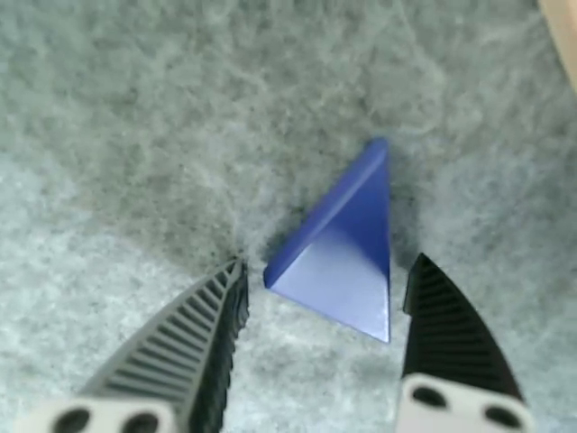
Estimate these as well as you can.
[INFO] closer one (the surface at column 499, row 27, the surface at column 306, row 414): The surface at column 499, row 27
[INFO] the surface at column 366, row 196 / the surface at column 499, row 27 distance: 5.2cm
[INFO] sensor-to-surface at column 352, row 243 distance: 11.6cm
